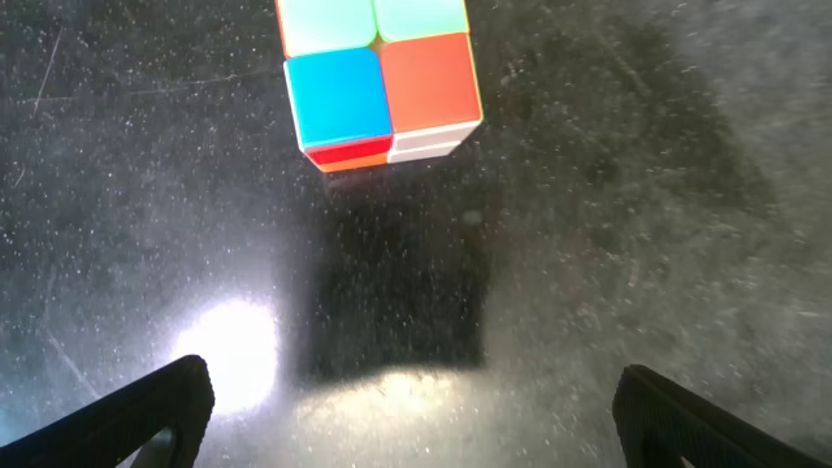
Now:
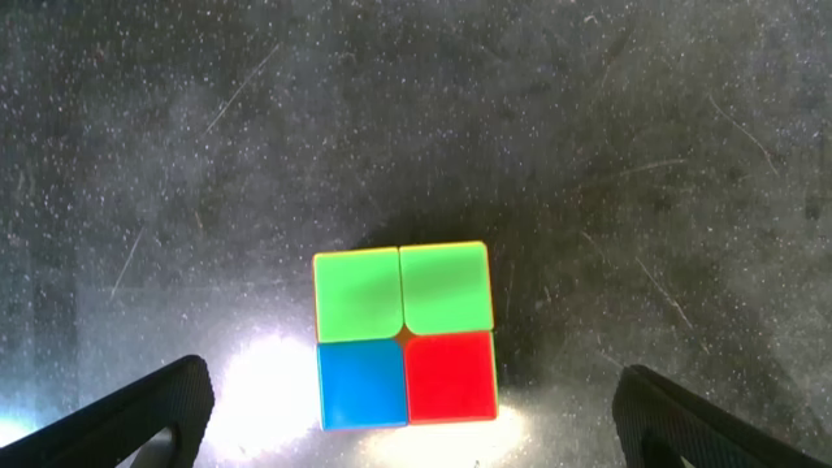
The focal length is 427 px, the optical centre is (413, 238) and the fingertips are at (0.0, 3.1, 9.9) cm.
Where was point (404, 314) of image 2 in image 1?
[377, 22]
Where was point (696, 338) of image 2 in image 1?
[653, 103]
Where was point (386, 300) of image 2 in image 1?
[357, 11]
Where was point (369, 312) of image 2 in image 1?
[340, 23]
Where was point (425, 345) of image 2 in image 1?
[402, 50]
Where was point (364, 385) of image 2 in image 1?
[343, 95]
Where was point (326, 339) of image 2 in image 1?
[298, 53]
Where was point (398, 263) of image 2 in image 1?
out of view
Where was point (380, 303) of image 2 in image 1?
[350, 14]
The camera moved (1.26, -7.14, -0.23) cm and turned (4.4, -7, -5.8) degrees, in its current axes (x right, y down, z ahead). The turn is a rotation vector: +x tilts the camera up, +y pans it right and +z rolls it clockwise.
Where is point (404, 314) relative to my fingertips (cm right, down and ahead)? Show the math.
In image 1: (377, 22)
Lens distortion: small
Without the rotation = (377, 22) rotated by (-4.4, 7, 5.8) degrees = (449, 62)
Shift in y = 62 − 314 = -252 px
Pixels from centre = 62 − 238 = -176 px
Depth = (focal length × move down − pixels from centre × move ahead) / shift = (427 × (-7.14) − (-176) × (-0.23)) / (-252) = (-3048.78 − 40.48) / (-252) = -3089.26 / (-252) = 12.3 cm
Right of the camera = (x − centre x) × depth / focal length = (404 − 413) × 12.3 / 427 = -0.3 cm
Down from the camera = (y − centre y) × depth / focal length = (314 − 238) × 12.3 / 427 = 2.2 cm
Offset = (right, down, depth) − fingertips = (-0.3, 2.2, 12.3) − (0.0, 3.1, 9.9) = (-0.3, -0.9, 2.4) cm
Is that point where the fingertips would close? no
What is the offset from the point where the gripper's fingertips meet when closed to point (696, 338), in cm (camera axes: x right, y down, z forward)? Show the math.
In image 1: (653, 103)
Lens distortion: small
Without the rotation = (653, 103) rotated by (-4.4, 7, 5.8) degrees = (733, 158)
Shift in y = 158 − 338 = -180 px
Pixels from centre = 158 − 238 = -80 px
Depth = (focal length × move down − pixels from centre × move ahead) / shift = (427 × (-7.14) − (-80) × (-0.23)) / (-180) = (-3048.78 − 18.4) / (-180) = -3067.18 / (-180) = 17.0 cm
Right of the camera = (x − centre x) × depth / focal length = (696 − 413) × 17.0 / 427 = 11.3 cm
Down from the camera = (y − centre y) × depth / focal length = (338 − 238) × 17.0 / 427 = 4.0 cm
Offset = (right, down, depth) − fingertips = (11.3, 4.0, 17.0) − (0.0, 3.1, 9.9) = (11.3, 0.9, 7.1) cm
Is that point where the fingertips would close? no
